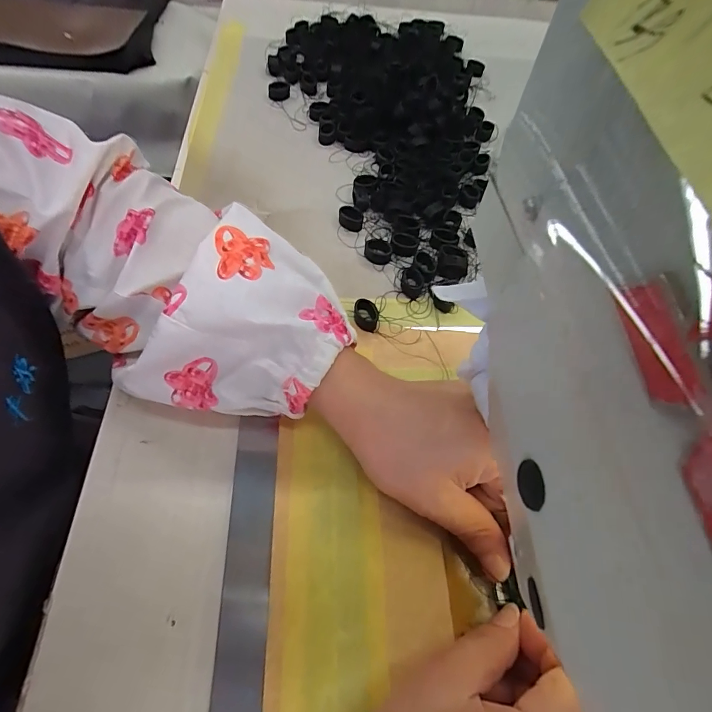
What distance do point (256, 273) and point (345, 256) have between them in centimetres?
12.6

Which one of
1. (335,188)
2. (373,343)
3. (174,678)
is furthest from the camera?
(335,188)

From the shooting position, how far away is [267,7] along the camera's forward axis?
1.654ft

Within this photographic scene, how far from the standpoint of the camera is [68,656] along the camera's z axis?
0.183 m

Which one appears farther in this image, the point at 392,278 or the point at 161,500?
the point at 392,278

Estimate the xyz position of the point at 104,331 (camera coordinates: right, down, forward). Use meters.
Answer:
(-0.144, -0.014, 0.238)

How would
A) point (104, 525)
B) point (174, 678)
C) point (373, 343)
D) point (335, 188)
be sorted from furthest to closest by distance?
point (335, 188) → point (373, 343) → point (104, 525) → point (174, 678)

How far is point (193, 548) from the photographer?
20.2 cm

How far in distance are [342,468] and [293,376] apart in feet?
0.203

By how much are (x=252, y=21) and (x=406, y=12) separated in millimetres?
199

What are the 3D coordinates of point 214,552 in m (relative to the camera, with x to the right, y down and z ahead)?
(-0.068, 0.095, 0.202)

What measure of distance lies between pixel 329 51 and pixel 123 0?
0.450m

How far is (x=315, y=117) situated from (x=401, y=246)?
0.172 metres

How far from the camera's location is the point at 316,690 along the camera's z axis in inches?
6.98

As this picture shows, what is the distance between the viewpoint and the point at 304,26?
0.466 m

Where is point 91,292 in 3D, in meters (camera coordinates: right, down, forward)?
(-0.140, -0.033, 0.220)

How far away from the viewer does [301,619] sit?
189 mm

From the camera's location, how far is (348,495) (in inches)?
8.52

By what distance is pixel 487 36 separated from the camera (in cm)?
52.5

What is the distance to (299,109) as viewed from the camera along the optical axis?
0.384 metres

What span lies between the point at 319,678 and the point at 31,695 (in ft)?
0.394

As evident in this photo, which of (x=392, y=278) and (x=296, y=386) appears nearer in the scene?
(x=296, y=386)
